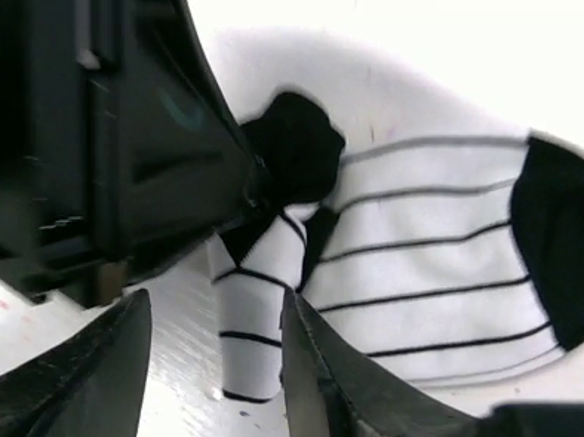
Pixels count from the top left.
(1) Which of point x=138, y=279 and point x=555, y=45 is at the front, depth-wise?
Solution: Point x=138, y=279
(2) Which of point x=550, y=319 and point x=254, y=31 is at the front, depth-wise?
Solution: Point x=550, y=319
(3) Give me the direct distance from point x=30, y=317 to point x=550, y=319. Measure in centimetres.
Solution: ~18.2 centimetres
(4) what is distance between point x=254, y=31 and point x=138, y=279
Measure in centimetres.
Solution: ~13.0 centimetres
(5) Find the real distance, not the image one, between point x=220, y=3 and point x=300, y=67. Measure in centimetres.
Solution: ~4.4 centimetres
